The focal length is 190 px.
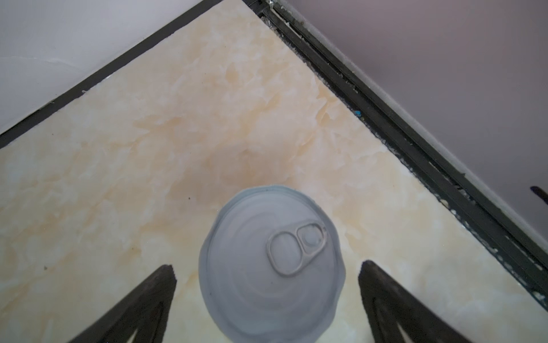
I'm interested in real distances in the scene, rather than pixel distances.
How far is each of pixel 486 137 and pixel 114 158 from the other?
34.9 cm

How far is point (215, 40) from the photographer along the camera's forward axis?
21.8 cm

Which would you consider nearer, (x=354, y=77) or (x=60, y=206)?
(x=60, y=206)

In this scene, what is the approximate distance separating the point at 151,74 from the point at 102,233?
0.157 metres

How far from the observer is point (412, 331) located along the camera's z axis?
0.063 m

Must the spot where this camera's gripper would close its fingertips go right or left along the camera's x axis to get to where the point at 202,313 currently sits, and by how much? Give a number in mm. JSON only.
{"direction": "left", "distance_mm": 48}

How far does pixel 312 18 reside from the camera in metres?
0.259

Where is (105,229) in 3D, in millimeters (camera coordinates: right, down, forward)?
(-144, 56, 172)

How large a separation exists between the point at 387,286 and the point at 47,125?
1.050 ft

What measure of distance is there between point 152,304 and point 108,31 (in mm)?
285

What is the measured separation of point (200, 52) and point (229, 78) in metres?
0.048

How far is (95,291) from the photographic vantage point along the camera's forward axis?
159 millimetres

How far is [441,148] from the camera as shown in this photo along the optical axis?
212 mm

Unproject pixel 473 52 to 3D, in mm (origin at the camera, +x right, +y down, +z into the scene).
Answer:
(159, -78, 146)

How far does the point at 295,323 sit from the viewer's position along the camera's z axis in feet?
0.305

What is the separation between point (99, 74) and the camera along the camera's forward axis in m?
0.236

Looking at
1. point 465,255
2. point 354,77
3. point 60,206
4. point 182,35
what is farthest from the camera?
point 354,77

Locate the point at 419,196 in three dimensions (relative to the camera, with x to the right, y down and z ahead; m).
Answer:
(0.128, 0.026, 0.160)

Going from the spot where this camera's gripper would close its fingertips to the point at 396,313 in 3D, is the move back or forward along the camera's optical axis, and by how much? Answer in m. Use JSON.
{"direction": "back", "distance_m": 0.024}

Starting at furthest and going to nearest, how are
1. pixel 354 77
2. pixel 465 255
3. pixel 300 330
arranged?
pixel 354 77 → pixel 465 255 → pixel 300 330

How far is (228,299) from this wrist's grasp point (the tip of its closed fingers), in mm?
23

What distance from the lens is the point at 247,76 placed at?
0.664 ft

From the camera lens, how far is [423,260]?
5.81 inches

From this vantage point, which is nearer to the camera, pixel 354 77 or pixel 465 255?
pixel 465 255

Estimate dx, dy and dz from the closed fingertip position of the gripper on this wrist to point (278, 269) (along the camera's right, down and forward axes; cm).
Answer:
(0.8, 0.1, 0.4)

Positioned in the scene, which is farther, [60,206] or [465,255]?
[60,206]

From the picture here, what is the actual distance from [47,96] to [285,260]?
0.326 meters
